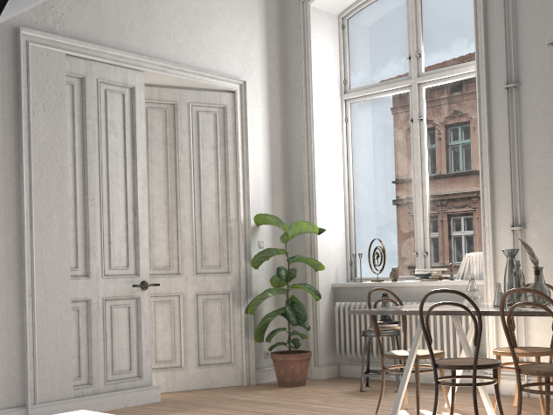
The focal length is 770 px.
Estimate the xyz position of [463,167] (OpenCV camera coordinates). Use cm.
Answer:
(173, -37, 720)

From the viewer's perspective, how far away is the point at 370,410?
5736 mm

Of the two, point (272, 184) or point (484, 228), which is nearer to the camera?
point (484, 228)

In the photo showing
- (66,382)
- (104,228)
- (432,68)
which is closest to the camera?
(66,382)

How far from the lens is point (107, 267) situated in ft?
20.6

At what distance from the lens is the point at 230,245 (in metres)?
7.35

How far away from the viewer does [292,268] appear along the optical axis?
23.6ft

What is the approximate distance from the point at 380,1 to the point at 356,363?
11.9ft

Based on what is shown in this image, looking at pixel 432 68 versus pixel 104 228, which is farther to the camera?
pixel 432 68

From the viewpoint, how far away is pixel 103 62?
645 cm

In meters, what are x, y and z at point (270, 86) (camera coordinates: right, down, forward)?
(-0.06, -1.22, 7.90)

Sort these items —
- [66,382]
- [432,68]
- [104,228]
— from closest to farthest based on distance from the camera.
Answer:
1. [66,382]
2. [104,228]
3. [432,68]

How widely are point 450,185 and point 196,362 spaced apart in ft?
9.47

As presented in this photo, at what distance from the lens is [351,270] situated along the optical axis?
26.2 feet

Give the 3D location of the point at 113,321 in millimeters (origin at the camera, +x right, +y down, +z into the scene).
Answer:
(-1330, 932, 6273)

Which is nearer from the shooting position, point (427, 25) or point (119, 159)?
point (119, 159)

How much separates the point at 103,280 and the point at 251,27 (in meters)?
3.04

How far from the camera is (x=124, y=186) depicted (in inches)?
256

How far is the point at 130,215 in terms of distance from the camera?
21.4 feet

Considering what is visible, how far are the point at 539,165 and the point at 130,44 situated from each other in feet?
11.5

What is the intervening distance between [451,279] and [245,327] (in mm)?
1972

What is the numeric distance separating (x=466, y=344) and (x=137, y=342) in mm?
2746

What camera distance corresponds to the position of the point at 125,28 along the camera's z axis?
660 cm
